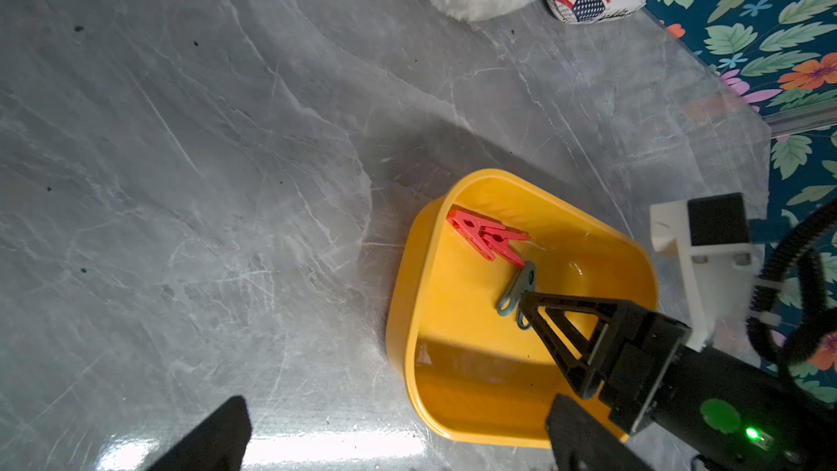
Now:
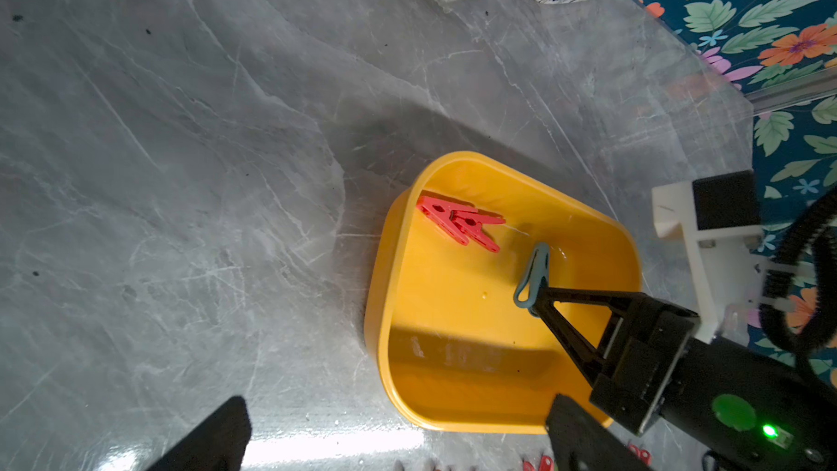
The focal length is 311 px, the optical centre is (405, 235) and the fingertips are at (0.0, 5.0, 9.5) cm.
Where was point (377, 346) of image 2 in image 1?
[403, 354]
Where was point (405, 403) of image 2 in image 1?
[427, 412]
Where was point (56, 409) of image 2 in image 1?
[96, 401]
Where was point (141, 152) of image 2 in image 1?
[184, 157]
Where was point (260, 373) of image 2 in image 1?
[285, 375]
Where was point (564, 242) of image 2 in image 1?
[580, 259]
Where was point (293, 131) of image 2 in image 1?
[326, 141]
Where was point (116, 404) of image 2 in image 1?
[151, 399]
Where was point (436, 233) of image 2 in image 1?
[463, 247]
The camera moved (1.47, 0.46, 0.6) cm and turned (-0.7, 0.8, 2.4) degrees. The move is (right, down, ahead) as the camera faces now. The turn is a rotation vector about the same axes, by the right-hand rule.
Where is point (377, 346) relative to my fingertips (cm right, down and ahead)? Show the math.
Same point in image 1: (403, 354)
Lens distortion: small
Without the rotation = (403, 354) rotated by (0.7, -0.8, -2.4) degrees = (404, 350)
Shift in x = 404 - 377 = 27 px
Pixels from centre = 404 - 405 = -1 px
Depth = (focal length * move right - pixels from centre * move ahead) / shift = (311 * 1.47 - (-1) * 0.6) / 27 = (457.17 - (-0.6)) / 27 = 457.77 / 27 = 17.0 cm
Right of the camera ~ -1.5 cm
Down from the camera ~ 5.7 cm
From the fingertips = (right, down, depth) - fingertips = (-1.5, 5.7, 17.0) - (0.0, 5.0, 9.5) = (-1.5, 0.7, 7.5) cm
Between the fingers? no
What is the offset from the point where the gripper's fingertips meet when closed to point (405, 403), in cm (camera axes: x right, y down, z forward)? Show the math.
Same point in image 1: (427, 412)
Lens distortion: small
Without the rotation = (427, 412) rotated by (0.7, -0.8, -2.4) degrees = (430, 406)
Shift in x = 430 - 405 = 25 px
Pixels from centre = 430 - 405 = 25 px
Depth = (focal length * move right - pixels from centre * move ahead) / shift = (311 * 1.47 - 25 * 0.6) / 25 = (457.17 - 15) / 25 = 442.17 / 25 = 17.7 cm
Right of the camera ~ 0.0 cm
Down from the camera ~ 9.0 cm
From the fingertips = (right, down, depth) - fingertips = (0.0, 9.0, 17.7) - (0.0, 5.0, 9.5) = (0.0, 4.0, 8.2) cm
Between the fingers? no
